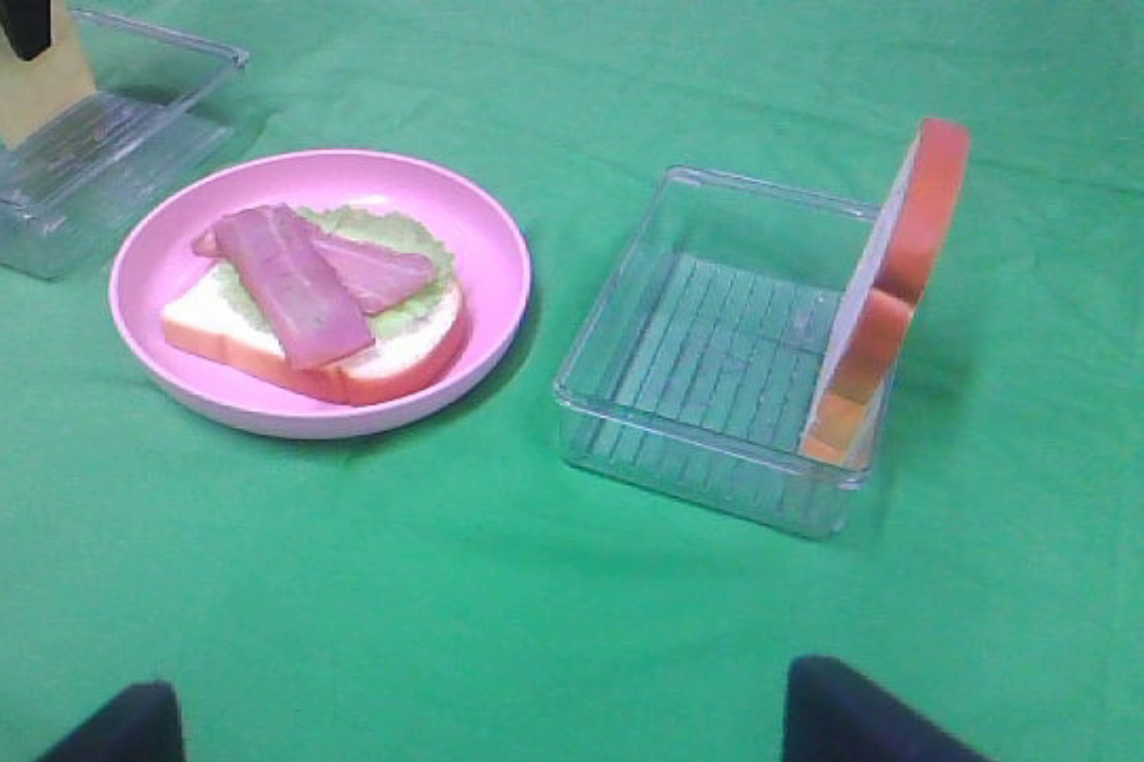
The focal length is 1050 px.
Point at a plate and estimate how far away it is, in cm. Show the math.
Location: (157, 269)
Endpoints: (110, 294), (528, 294)
Size in pixels = 528 - 110 = 418 px
Physical size: about 20.2 cm
Distance = focal length * physical size / size in pixels = 1050 * 20.2 / 418 = 50.7 cm
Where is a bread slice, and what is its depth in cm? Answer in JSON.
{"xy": [212, 321], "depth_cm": 50.3}
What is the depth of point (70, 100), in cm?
64.8
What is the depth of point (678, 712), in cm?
39.5
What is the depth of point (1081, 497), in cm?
46.5
